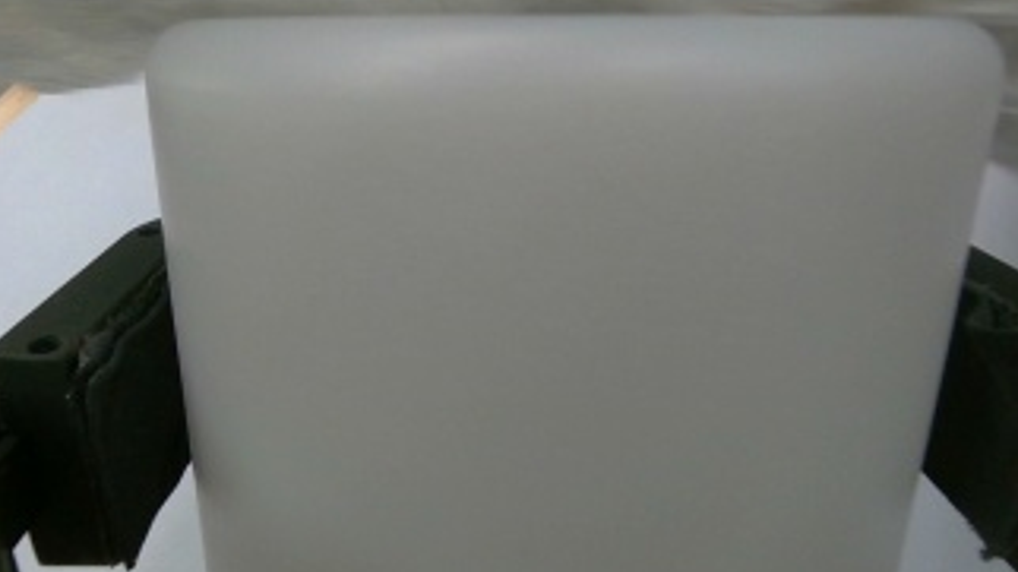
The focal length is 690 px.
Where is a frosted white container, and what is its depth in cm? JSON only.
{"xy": [567, 327], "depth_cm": 6.0}
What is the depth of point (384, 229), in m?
0.059
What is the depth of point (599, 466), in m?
0.065
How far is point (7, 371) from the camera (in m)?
0.065
